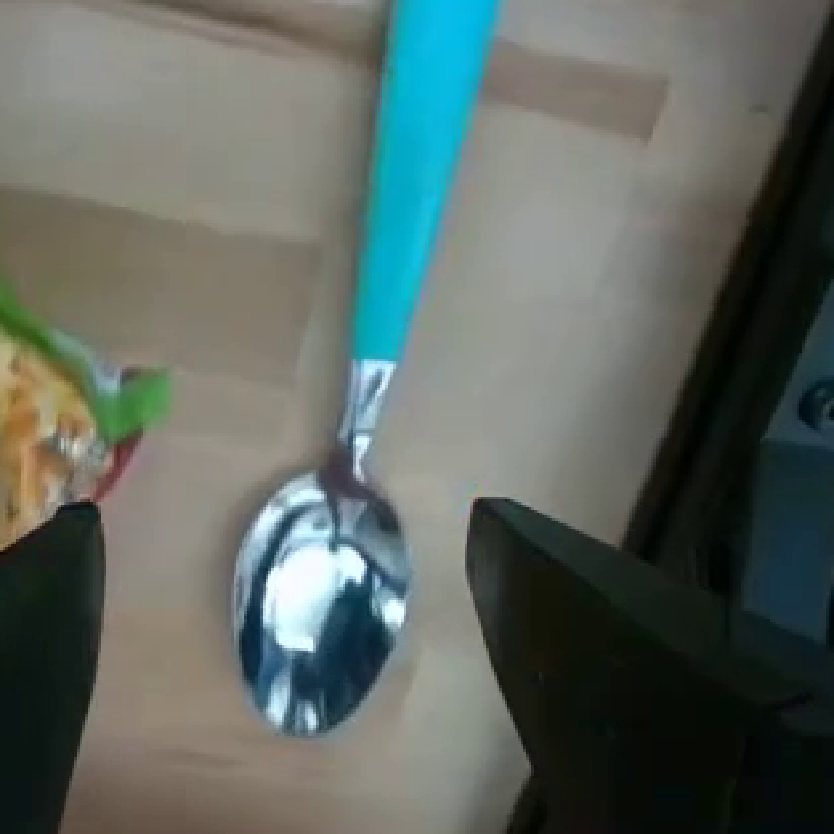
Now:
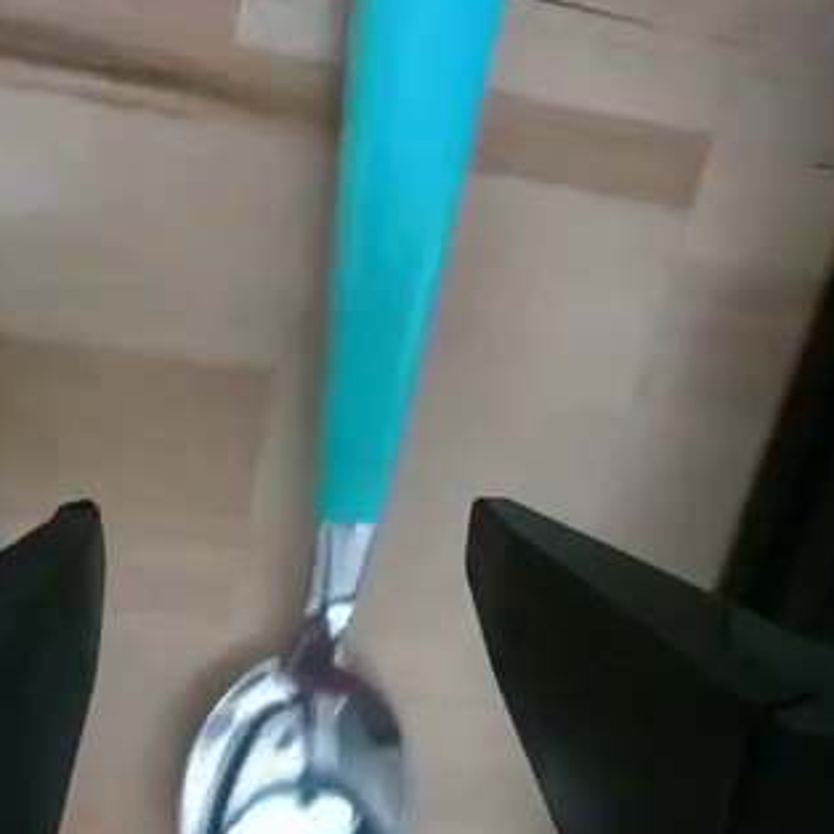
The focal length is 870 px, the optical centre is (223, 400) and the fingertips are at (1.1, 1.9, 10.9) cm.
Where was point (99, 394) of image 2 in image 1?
[192, 260]
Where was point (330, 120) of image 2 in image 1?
[376, 61]
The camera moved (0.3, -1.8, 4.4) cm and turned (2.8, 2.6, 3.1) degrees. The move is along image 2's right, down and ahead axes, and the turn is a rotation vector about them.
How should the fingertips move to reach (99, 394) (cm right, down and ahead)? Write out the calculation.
In image 1: (192, 260)
Lens distortion: small
With the camera's turn undone = (192, 260) rotated by (-2.8, -2.6, -3.1) degrees = (146, 306)
Parallax in y = 306 - 394 = -88 px
Pixels from centre = 306 - 400 = -94 px
Depth = (focal length * move down - pixels from centre * move ahead) / parallax = (870 * (-1.8) - (-94) * 4.4) / (-88) = (-1566 - (-413.6)) / (-88) = -1152.4 / (-88) = 13.1 cm
Right of the camera = (x - centre x) * depth / focal length = (99 - 223) * 13.1 / 870 = -1.9 cm
Down from the camera = (y - centre y) * depth / focal length = (394 - 400) * 13.1 / 870 = -0.1 cm
Offset = (right, down, depth) - fingertips = (-1.9, -0.1, 13.1) - (1.1, 1.9, 10.9) = (-3.0, -2.0, 2.2) cm
Would closing now pinch that exact spot? no
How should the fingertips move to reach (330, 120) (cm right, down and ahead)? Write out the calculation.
In image 1: (376, 61)
Lens distortion: small, but the shift is too small to rely on once the turn is undone
Estimated depth ≈ 11.7 cm
Right of the camera = (x - centre x) * depth / focal length = (330 - 223) * 11.7 / 870 = 1.4 cm
Down from the camera = (y - centre y) * depth / focal length = (120 - 400) * 11.7 / 870 = -3.8 cm
Offset = (right, down, depth) - fingertips = (1.4, -3.8, 11.7) - (1.1, 1.9, 10.9) = (0.3, -5.7, 0.8) cm
Would closing now pinch that exact spot? no
